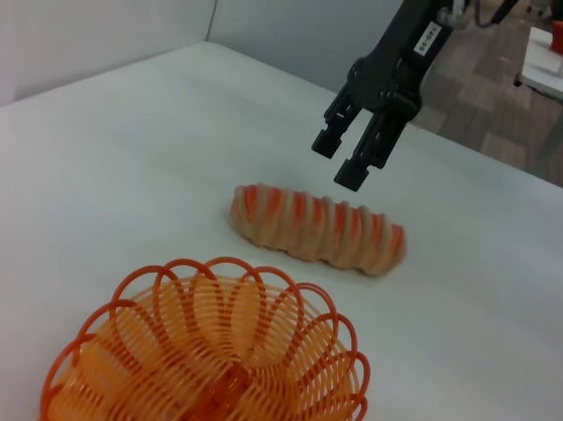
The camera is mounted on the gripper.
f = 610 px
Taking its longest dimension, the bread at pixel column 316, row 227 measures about 13.6 cm.
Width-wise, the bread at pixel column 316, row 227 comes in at 5.2 cm.
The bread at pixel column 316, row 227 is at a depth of 44.8 cm.
